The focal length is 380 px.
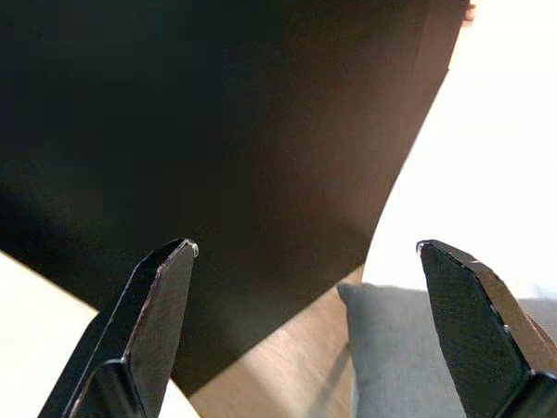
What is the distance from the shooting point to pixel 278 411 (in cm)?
80.6

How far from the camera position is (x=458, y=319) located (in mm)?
90

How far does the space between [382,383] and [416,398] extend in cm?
3.6

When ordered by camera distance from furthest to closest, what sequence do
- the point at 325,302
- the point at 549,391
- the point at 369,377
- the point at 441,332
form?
the point at 325,302
the point at 369,377
the point at 441,332
the point at 549,391

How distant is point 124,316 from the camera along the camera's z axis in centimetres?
7.5

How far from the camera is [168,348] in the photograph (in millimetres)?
89

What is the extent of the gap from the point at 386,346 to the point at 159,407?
1.131 ft

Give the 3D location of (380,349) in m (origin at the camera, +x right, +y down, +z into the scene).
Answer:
(0.104, 0.143, 0.391)

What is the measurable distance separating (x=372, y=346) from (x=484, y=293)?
0.348 meters

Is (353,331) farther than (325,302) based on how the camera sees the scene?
No

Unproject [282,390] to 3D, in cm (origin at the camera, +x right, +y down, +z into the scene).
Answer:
(0.9, 39.2, 83.2)

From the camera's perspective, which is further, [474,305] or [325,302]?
[325,302]

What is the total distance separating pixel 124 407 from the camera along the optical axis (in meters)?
0.073

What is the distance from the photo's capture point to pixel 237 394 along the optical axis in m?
0.822

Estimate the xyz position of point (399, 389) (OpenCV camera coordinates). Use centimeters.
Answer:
(11.1, 16.5, 35.0)

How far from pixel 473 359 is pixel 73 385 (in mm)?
79

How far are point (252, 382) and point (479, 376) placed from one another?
2.739ft

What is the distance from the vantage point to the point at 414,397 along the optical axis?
0.339 metres

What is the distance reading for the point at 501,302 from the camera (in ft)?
0.256

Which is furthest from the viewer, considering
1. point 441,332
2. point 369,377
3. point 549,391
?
point 369,377

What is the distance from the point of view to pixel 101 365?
0.217ft

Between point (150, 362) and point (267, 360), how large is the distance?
33.44 inches
